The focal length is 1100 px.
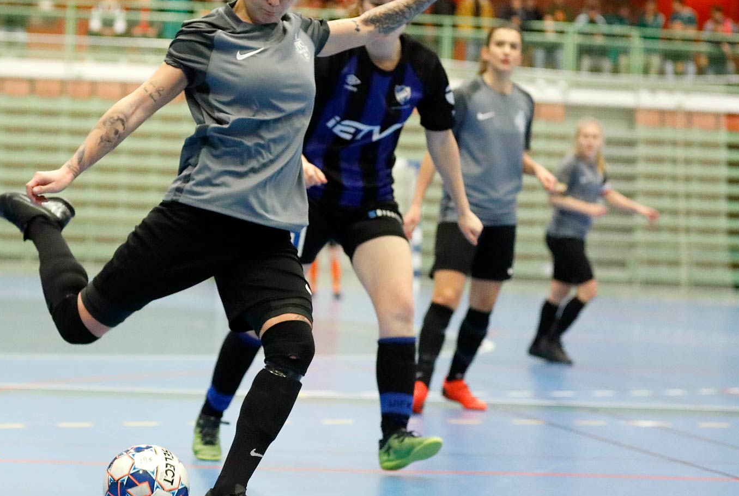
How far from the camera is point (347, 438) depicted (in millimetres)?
4927

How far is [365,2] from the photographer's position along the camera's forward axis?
4290 millimetres

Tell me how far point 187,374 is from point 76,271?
132 inches

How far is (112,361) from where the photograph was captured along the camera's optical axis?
7515mm

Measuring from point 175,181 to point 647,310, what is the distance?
1195cm

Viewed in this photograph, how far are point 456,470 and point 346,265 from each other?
43.6ft

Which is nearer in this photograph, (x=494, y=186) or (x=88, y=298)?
(x=88, y=298)

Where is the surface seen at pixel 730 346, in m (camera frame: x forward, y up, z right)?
(10.12, -0.91, 3.33)

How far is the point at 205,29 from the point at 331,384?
3757 mm

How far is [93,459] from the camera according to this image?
4.23m

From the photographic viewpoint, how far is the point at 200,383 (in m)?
6.55

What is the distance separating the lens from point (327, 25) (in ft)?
11.7

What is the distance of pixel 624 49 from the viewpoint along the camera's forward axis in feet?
56.4

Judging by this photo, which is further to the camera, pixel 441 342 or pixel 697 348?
pixel 697 348

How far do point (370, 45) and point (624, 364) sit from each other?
4797 millimetres

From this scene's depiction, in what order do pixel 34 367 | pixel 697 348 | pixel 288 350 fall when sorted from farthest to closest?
pixel 697 348
pixel 34 367
pixel 288 350

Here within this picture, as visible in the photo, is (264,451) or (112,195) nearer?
(264,451)

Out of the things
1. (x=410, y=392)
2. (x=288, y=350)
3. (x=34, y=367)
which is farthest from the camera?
(x=34, y=367)

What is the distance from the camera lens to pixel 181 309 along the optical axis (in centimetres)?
1190

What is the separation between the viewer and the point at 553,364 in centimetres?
825

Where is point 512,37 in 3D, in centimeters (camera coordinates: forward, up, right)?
(589, 113, 77)

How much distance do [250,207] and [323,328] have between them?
6.88 m

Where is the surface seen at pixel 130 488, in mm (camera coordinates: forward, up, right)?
(3227, -699, -696)
